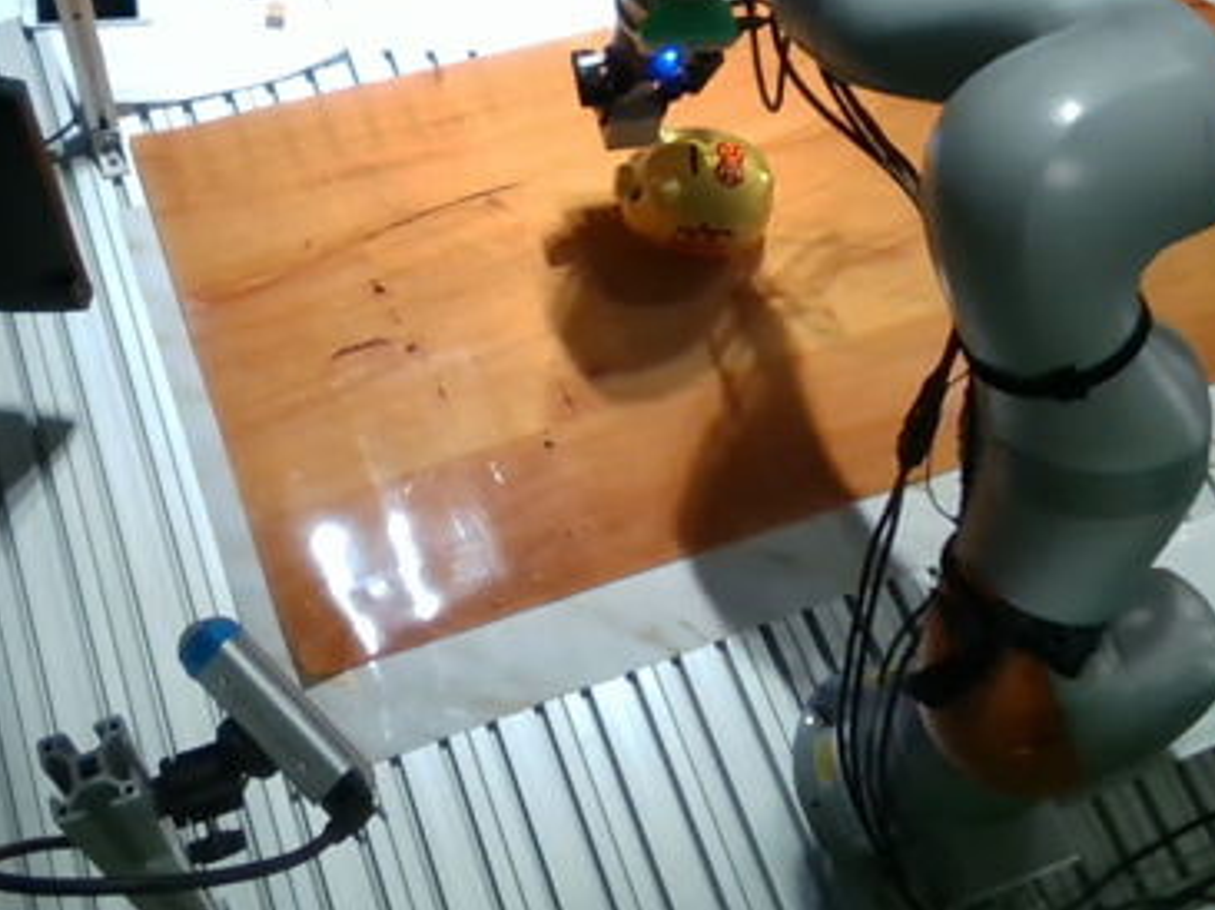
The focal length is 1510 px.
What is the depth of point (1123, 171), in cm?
77.6
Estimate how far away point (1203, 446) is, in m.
0.895
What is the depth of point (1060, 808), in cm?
97.7
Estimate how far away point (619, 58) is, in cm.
132.1
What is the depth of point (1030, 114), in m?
0.783
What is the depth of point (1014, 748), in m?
0.951
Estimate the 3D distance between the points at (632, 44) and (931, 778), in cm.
63.9
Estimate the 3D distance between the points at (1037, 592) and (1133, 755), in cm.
13.8
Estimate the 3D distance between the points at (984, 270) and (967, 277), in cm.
1.5
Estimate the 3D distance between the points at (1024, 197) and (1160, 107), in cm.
8.5
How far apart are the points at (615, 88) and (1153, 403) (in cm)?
63.1
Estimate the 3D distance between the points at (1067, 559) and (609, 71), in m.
0.646
